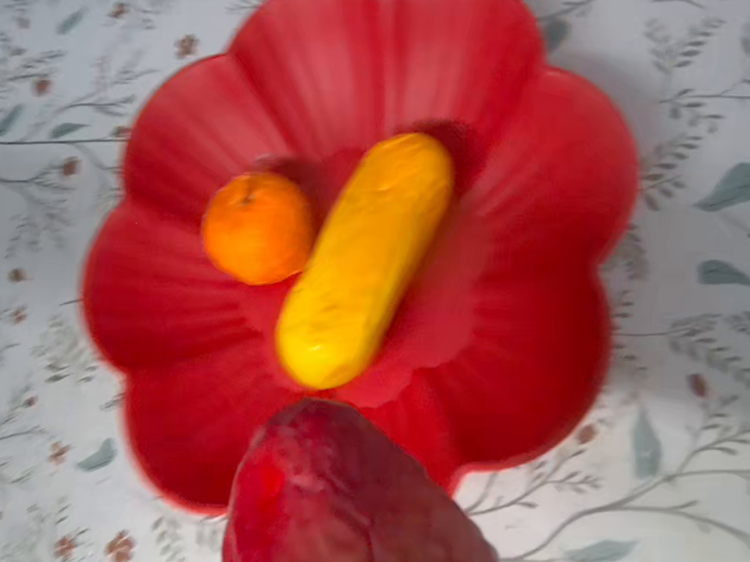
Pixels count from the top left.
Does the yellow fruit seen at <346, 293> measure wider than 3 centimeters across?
yes
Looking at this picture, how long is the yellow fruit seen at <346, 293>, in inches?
4.6 inches
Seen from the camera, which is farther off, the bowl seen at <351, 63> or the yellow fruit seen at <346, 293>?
the bowl
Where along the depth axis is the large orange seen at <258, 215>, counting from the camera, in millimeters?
247 millimeters
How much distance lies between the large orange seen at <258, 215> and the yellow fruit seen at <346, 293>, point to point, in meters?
0.061 meters
